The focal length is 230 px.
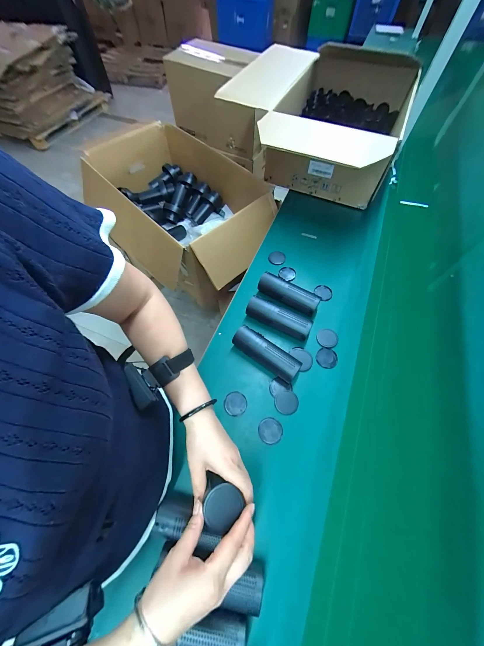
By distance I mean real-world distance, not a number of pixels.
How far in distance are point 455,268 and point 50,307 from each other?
1.765 m

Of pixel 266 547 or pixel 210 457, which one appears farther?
pixel 266 547

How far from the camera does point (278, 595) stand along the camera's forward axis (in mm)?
380

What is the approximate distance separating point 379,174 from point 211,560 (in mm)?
1008

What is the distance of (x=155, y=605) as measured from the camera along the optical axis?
227 mm

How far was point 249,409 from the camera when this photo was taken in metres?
0.511

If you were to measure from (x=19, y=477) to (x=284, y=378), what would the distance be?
444 millimetres

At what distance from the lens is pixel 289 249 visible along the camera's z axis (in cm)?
73.4

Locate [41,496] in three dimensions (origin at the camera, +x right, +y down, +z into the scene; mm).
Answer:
(-121, 105, 141)

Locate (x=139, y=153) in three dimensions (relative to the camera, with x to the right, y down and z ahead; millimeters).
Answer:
(-479, -792, 1091)

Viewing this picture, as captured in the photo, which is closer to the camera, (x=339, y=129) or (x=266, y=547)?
(x=266, y=547)

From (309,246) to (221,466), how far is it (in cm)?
66.2

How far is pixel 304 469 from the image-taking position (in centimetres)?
45.7

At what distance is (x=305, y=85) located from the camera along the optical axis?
954 millimetres

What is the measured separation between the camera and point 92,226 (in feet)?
0.753

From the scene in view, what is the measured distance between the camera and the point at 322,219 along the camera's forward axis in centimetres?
79.9

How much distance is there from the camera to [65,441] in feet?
0.501

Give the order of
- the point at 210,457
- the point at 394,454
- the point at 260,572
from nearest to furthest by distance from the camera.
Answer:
the point at 210,457 → the point at 260,572 → the point at 394,454

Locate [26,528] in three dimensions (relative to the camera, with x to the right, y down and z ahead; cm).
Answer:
(-12.7, 12.2, 13.8)

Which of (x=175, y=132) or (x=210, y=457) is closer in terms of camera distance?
(x=210, y=457)

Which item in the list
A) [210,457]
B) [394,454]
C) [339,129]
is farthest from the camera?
[339,129]

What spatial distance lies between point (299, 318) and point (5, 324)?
503 mm

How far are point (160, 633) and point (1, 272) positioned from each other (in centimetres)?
33.7
